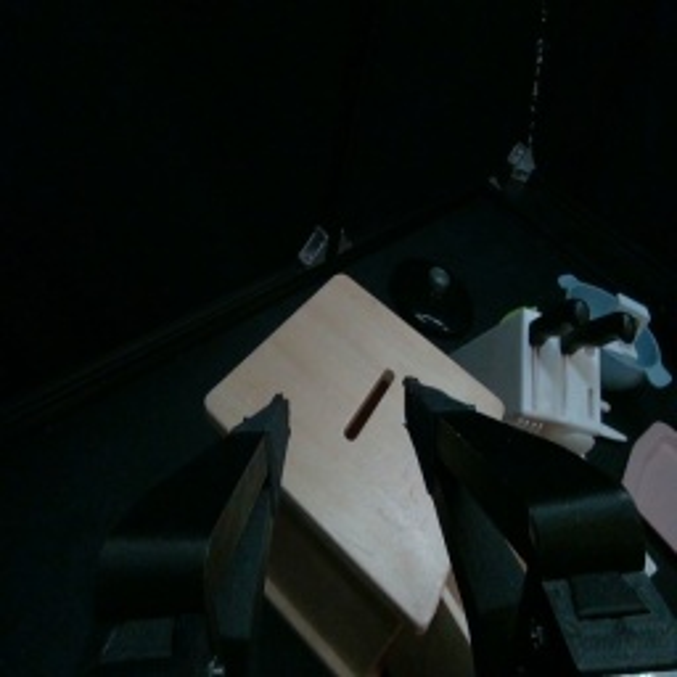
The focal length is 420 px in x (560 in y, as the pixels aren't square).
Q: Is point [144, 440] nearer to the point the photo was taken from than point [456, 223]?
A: yes
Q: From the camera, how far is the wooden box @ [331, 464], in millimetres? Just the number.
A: 221
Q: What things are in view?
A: There is a wooden box with a slotted lid, a white holder with black-handled utensils, a blue bowl-like item, a round dark lid with a knob, a pink item and two gripper fingers.
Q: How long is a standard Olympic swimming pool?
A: 50 metres
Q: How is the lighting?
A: The photo is very dim, with a nearly black background and only a few objects clearly lit.
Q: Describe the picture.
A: A dark gripper reaches toward a pale wooden box with a slotted lid, with a white knife holder and other kitchen items to the right on a dark surface.
